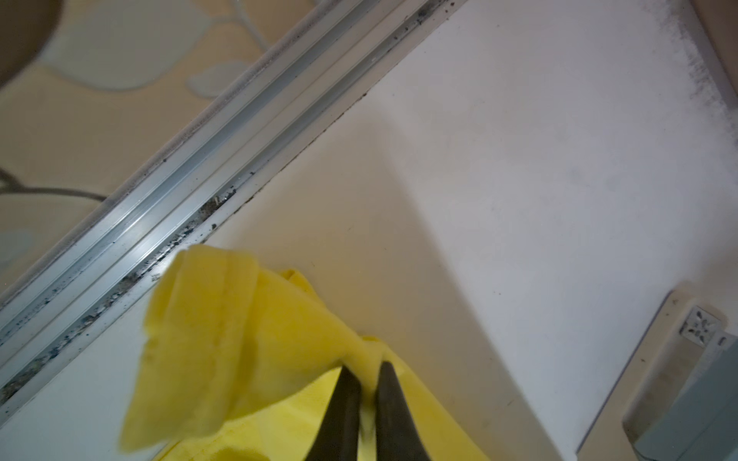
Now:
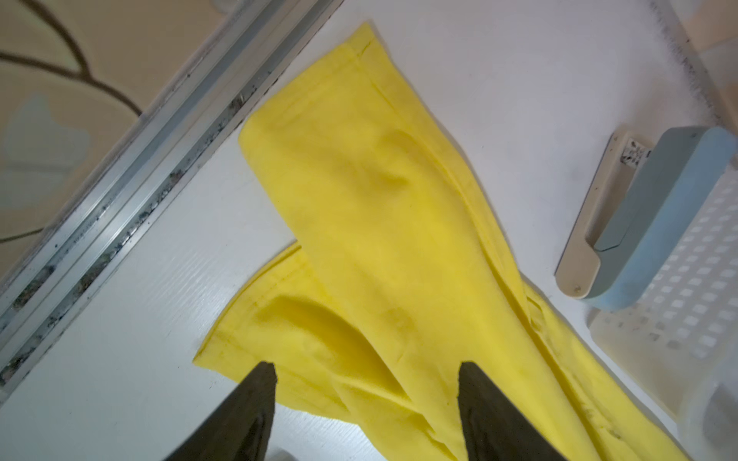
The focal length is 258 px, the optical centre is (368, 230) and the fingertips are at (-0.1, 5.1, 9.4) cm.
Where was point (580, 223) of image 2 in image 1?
[616, 398]
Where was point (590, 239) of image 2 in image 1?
[629, 427]
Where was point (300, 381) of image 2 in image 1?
out of view
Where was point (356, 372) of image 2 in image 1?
out of view
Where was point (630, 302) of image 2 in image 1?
out of view
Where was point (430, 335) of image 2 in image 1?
out of view
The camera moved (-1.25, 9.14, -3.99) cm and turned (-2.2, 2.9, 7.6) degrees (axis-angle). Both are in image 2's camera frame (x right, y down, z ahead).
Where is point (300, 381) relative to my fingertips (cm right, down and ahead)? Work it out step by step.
In image 1: out of view, so can't triangulate
Depth by eye ≈ 22.3 cm
Right of the camera ≈ -5.9 cm
Down from the camera ≈ 12.3 cm
From the fingertips = (right, down, depth) - fingertips = (-5.9, 12.3, 22.3) - (-0.1, 5.1, 9.4) = (-5.8, 7.2, 12.9) cm
Would the fingertips close on that exact spot? no
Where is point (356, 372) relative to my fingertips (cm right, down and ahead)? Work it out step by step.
In image 1: out of view, so can't triangulate
Depth by eye ≈ 21.0 cm
Right of the camera ≈ -1.0 cm
Down from the camera ≈ 10.9 cm
From the fingertips = (right, down, depth) - fingertips = (-1.0, 10.9, 21.0) - (-0.1, 5.1, 9.4) = (-0.9, 5.8, 11.6) cm
Would the fingertips close on that exact spot? no
